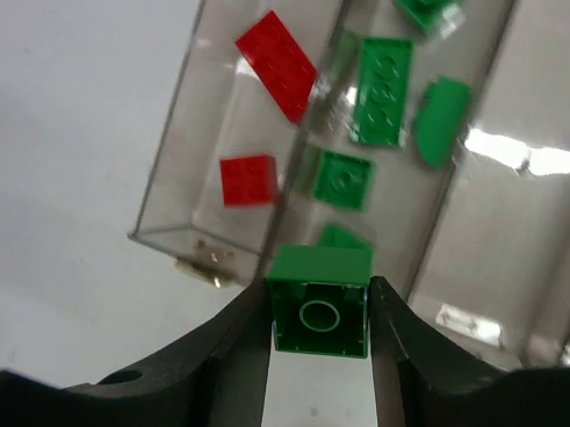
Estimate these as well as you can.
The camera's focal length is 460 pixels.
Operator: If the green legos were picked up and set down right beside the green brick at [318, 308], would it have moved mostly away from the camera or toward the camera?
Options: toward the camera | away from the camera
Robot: toward the camera
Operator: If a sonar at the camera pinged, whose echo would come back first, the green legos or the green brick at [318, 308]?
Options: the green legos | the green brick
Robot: the green brick
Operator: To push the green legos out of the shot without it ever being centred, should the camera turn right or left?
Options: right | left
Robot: left
